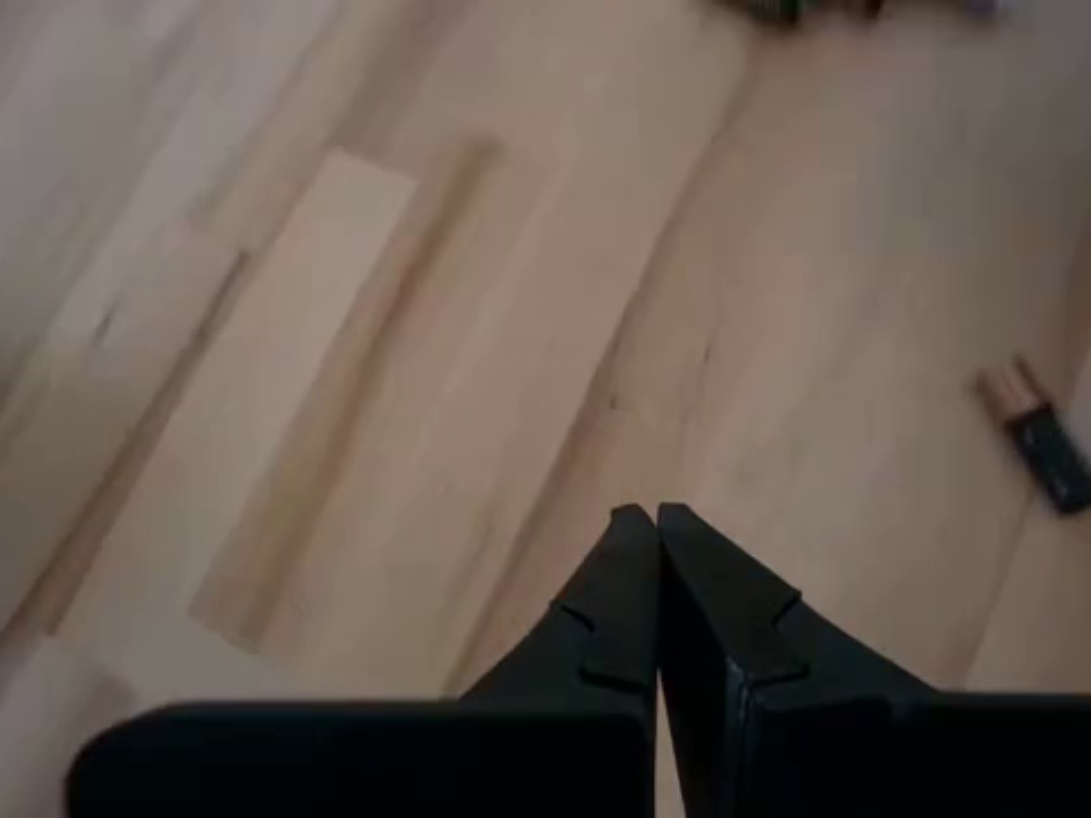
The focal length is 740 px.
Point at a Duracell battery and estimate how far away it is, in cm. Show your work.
Location: (1012, 394)
Endpoints: (997, 369), (1088, 507)
Size in pixels = √((1088 − 997)² + (507 − 369)²) = 165 px
Real size ≈ 4.7 cm
Distance = focal length × real size ÷ size in pixels = 740 × 4.7 ÷ 165 = 21.1 cm
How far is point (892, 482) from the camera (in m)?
0.226
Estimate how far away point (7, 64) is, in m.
0.316
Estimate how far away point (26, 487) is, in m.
0.267
